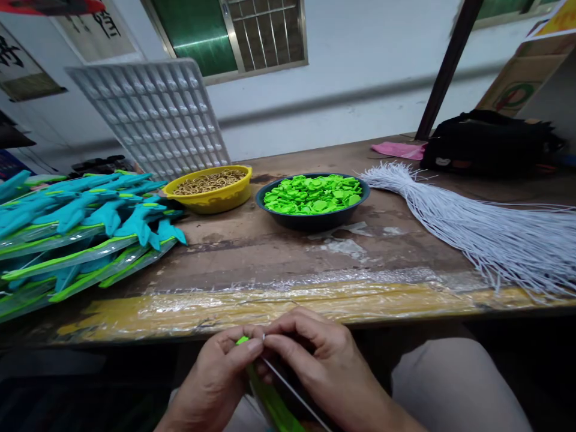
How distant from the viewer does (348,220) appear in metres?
0.501

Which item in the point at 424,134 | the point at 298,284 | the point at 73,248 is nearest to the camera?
the point at 298,284

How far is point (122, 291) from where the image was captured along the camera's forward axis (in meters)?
0.381

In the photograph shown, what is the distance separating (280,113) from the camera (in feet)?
6.249

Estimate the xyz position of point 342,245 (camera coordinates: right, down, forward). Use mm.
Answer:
(119, 87, 426)

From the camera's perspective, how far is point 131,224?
434mm

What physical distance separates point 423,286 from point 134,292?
1.828ft

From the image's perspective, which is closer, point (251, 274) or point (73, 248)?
point (251, 274)

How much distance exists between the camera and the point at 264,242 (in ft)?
1.518

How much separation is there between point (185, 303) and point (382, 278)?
1.209 ft

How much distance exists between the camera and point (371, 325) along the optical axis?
0.956 ft

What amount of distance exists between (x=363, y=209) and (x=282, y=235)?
0.824 feet

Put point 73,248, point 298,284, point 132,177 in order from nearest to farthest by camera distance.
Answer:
point 298,284 → point 73,248 → point 132,177

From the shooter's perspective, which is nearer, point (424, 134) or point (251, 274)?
point (251, 274)

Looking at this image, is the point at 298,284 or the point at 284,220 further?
the point at 284,220

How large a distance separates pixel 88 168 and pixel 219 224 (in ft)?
7.582

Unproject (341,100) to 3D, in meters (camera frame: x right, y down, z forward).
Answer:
(0.536, -1.557, 1.942)

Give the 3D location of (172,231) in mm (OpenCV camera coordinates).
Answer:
(-335, 61, 510)

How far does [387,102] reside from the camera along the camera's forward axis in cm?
203.8

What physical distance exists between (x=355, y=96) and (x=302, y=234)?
2316 mm

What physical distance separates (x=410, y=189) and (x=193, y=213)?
685 mm

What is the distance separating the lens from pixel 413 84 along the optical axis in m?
2.012

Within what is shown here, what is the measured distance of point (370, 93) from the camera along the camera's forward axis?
6.383ft
